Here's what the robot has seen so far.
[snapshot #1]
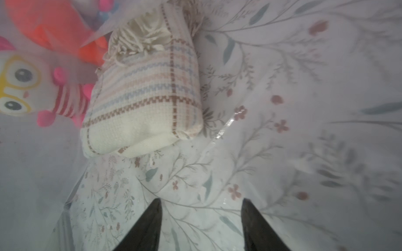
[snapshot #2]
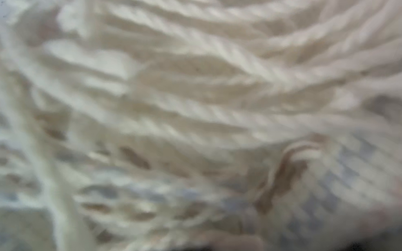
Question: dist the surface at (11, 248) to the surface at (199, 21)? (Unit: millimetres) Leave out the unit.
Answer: 79

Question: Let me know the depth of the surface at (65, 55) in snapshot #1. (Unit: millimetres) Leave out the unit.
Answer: 332

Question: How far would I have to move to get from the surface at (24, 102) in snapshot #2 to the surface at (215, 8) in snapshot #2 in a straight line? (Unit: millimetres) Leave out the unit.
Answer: 54

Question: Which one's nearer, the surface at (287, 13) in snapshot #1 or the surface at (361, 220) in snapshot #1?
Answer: surface at (361, 220) in snapshot #1

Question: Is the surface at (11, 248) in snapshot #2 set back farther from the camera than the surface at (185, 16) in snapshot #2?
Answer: Yes.

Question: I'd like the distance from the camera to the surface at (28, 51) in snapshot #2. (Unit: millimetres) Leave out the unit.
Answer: 80

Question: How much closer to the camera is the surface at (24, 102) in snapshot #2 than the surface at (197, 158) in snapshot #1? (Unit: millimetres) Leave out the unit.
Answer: 110

